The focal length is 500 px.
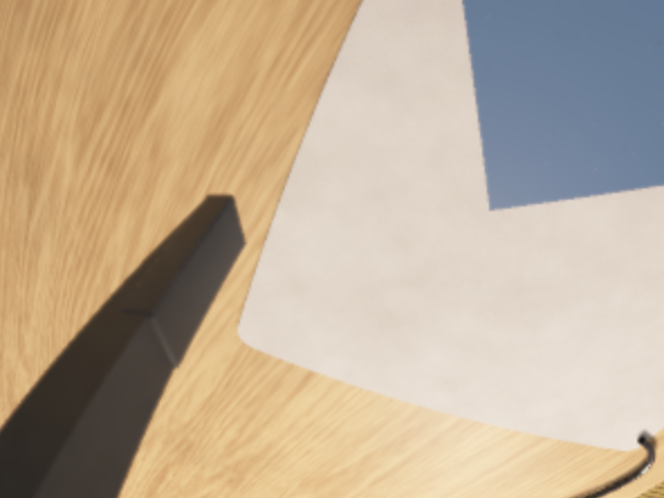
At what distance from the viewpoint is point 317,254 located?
217mm

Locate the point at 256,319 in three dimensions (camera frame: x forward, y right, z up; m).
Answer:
(0.249, -0.038, -0.036)

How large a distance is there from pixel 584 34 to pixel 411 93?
6.5 cm

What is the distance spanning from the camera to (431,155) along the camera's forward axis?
0.180 m

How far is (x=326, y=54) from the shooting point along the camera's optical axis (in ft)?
0.547

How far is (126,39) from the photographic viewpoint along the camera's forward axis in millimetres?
178

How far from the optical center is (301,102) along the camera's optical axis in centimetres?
17.9

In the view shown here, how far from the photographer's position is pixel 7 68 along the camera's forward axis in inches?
7.77

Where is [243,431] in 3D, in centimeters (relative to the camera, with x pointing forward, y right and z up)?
(32.0, -6.4, -12.3)

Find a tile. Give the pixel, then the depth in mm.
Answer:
(602,52), 141 mm

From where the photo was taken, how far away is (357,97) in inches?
6.80

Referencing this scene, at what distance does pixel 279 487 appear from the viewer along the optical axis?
36.4 centimetres
